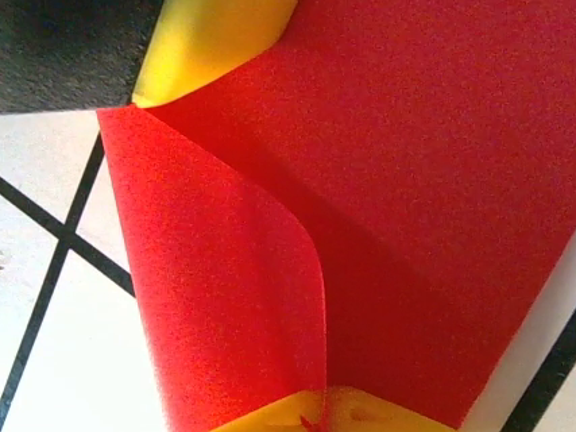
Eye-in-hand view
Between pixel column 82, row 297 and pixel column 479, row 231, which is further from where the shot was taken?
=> Pixel column 82, row 297
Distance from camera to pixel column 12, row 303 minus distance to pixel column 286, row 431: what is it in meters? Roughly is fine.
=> 0.06 metres
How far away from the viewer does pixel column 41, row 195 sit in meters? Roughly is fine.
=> 0.13 metres
